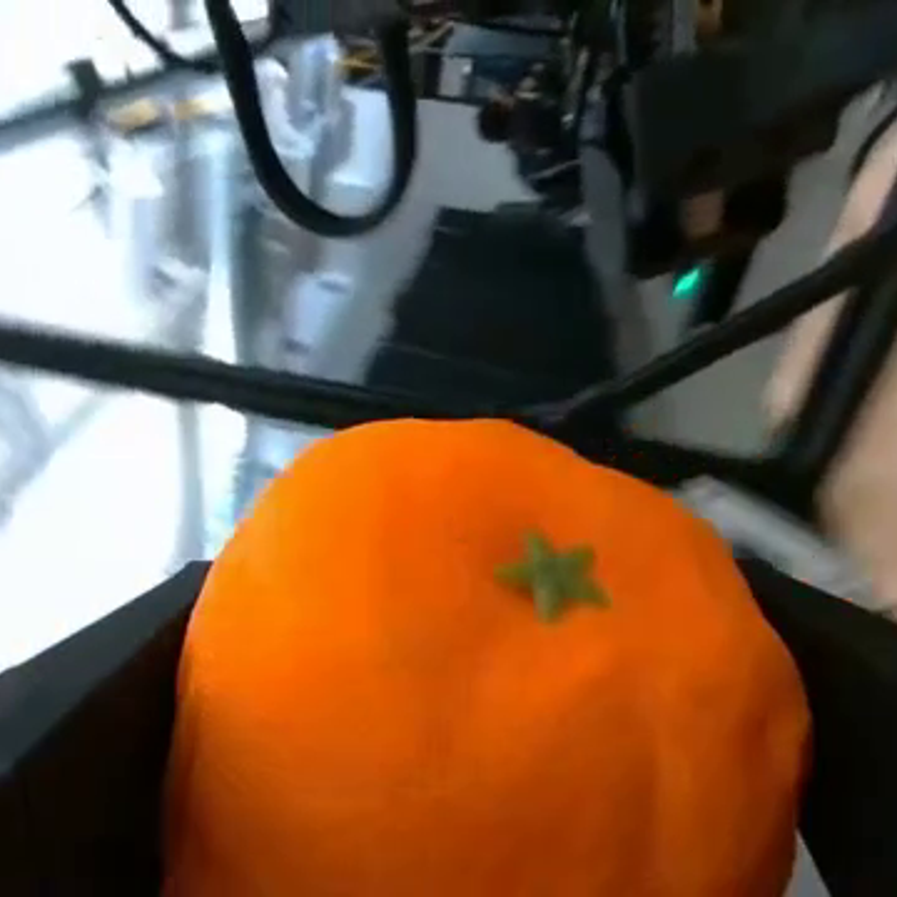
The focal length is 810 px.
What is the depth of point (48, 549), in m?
3.245
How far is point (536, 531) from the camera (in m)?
0.080
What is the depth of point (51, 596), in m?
3.265
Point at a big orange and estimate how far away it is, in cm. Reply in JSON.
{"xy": [489, 673], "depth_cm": 7.1}
